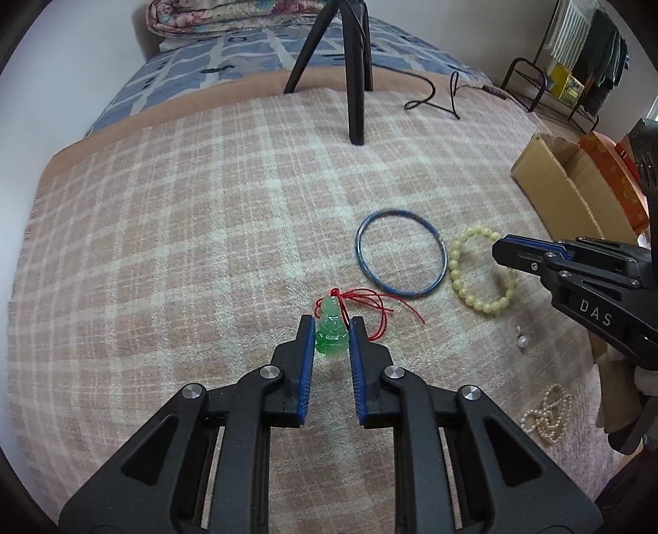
Measured point to point, the green pendant at (330, 330) and the spot at (285, 152) are 6.7 inches apart.
In this image, the spot at (380, 146) is behind the green pendant at (330, 330) by roughly 4.6 inches.
Looking through the camera, the spot at (532, 313) is about 6.1 inches away.
The front-to-back separation from the spot at (138, 401) back to the spot at (408, 171) is 4.1 inches.
As the crow flies, the spot at (216, 203) to the spot at (369, 433) is 7.6 inches.
The image puts the spot at (216, 203) at a depth of 7.2 inches.
In the comparison between the spot at (369, 433) and the spot at (285, 152), the closer to the camera is the spot at (369, 433).
